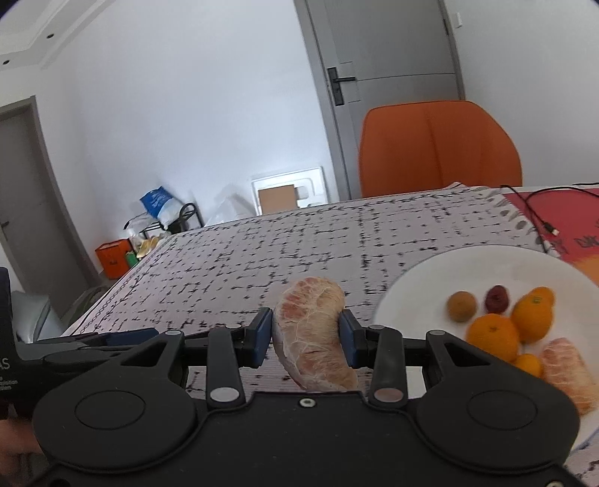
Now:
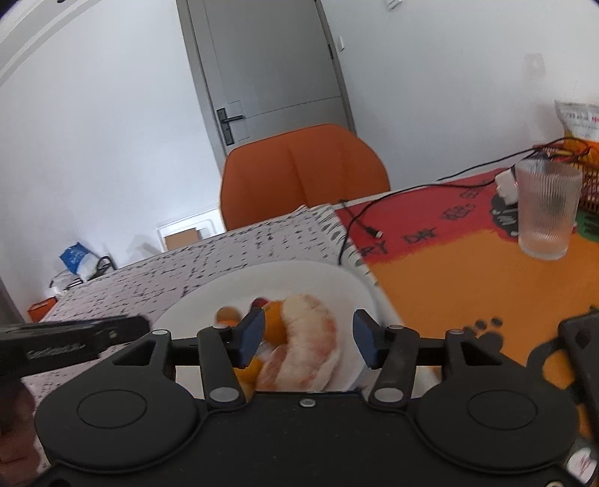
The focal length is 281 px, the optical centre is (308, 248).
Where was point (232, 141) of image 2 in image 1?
[342, 102]
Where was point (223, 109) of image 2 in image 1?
[334, 69]
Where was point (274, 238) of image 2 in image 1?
[453, 215]
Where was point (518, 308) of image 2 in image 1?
out of view
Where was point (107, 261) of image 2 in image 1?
[191, 208]
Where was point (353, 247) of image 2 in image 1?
[547, 242]
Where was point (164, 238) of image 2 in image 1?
[257, 191]
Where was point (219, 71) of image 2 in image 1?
[331, 30]
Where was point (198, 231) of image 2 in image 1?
[296, 189]
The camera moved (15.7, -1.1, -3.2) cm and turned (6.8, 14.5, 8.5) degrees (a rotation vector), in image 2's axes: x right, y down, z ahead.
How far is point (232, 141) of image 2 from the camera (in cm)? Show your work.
Same point in image 1: (342, 102)
Lens distortion: too large to triangulate
Estimated depth ≈ 155.5 cm
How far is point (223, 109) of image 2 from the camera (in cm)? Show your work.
Same point in image 1: (334, 69)
Lens distortion: too large to triangulate
Estimated depth ≈ 146.9 cm
